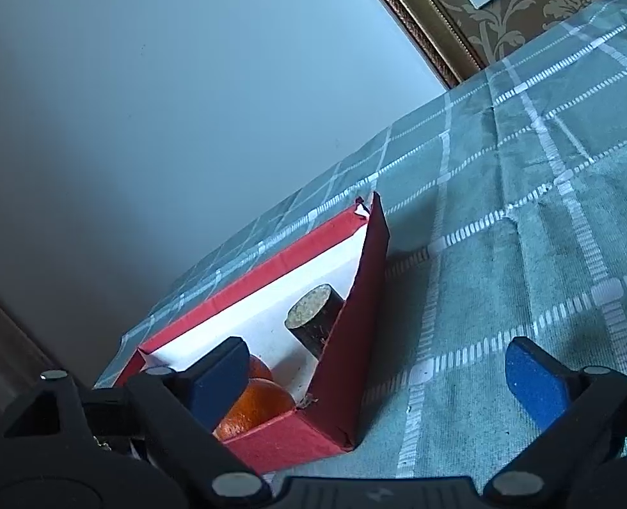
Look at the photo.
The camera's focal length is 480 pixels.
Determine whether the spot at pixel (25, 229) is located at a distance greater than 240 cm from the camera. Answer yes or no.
no
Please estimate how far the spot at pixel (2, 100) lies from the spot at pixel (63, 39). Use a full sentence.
The direct distance between the spot at pixel (2, 100) and the spot at pixel (63, 39) works out to 23.2 cm.
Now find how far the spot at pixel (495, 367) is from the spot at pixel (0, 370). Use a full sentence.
In the real scene, the spot at pixel (0, 370) and the spot at pixel (495, 367) are separated by 128.6 cm, point to point.
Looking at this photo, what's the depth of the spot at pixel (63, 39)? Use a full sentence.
The spot at pixel (63, 39) has a depth from the camera of 86.6 cm.
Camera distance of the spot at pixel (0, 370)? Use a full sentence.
The distance between the lens and the spot at pixel (0, 370) is 104.6 cm.
